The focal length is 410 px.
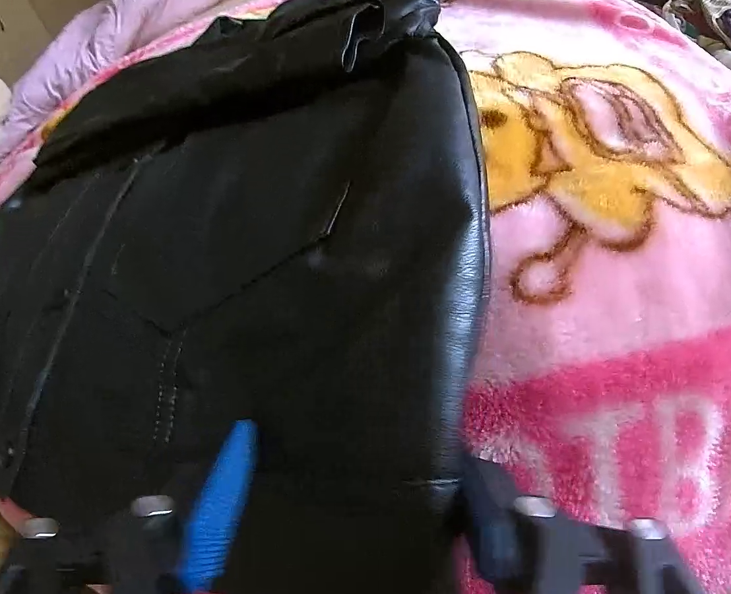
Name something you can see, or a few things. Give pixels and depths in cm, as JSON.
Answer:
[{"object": "pink blanket", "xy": [644, 289], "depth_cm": 12.2}, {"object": "black leather jacket", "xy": [214, 255], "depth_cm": 15.9}]

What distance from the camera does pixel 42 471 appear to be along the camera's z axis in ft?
0.42

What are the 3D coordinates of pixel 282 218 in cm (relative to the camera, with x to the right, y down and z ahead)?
(-3.3, -3.2, 15.7)

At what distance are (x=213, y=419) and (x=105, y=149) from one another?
0.30m

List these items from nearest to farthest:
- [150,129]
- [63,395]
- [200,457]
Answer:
[200,457], [63,395], [150,129]

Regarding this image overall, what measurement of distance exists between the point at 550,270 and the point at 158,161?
0.24 m

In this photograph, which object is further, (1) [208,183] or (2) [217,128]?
(2) [217,128]

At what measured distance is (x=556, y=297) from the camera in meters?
0.13

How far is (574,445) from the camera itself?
10.5cm

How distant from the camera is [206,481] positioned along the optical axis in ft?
0.27

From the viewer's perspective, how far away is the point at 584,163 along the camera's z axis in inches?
6.37

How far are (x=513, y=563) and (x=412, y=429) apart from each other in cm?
4.2

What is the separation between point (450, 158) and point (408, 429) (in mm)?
93

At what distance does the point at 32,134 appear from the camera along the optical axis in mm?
538

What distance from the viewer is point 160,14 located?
2.667 feet

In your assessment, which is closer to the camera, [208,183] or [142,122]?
[208,183]

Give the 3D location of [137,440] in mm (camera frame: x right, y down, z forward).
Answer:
(-85, 52, 127)

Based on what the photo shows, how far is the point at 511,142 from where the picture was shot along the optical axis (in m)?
0.18
